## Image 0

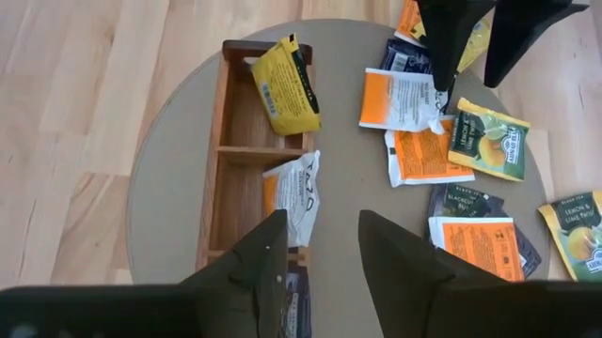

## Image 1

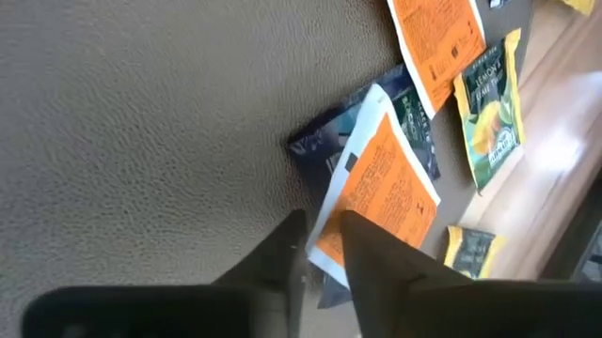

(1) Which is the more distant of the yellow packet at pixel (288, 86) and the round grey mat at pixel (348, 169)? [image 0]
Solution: the round grey mat
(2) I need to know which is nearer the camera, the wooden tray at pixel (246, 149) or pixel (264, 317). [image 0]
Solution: Pretty sure it's pixel (264, 317).
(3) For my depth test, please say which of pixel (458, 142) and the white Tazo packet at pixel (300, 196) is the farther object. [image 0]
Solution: It would be pixel (458, 142).
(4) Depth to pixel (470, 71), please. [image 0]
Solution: About 309 millimeters from the camera.
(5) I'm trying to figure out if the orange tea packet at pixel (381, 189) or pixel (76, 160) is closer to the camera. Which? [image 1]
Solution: Looks like pixel (76, 160).
